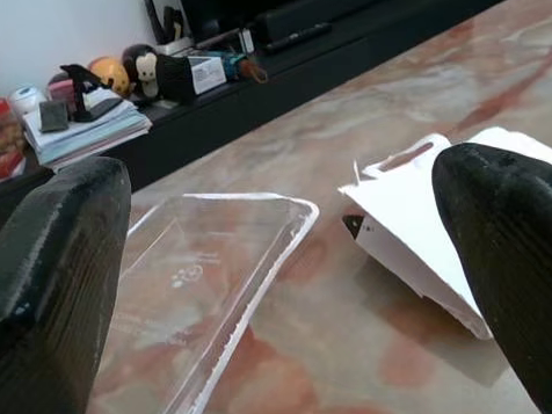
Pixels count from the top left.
Query: camera to the point at (452, 285) distance pls
Answer in mm. No need to be exact.
Result: Roughly 179 millimeters.
Query: Which is farther away in this picture, the point at (69, 88) or the point at (318, 158)?
Result: The point at (69, 88).
Query: Say how far the point at (174, 309) is from the point at (318, 158). Answer in mm. No need to be exact.
Result: Roughly 159 millimeters.
Query: In the actual world, the point at (69, 88) is how far from the point at (249, 33)? Answer in mm. No need to be exact.
Result: Roughly 468 millimeters.
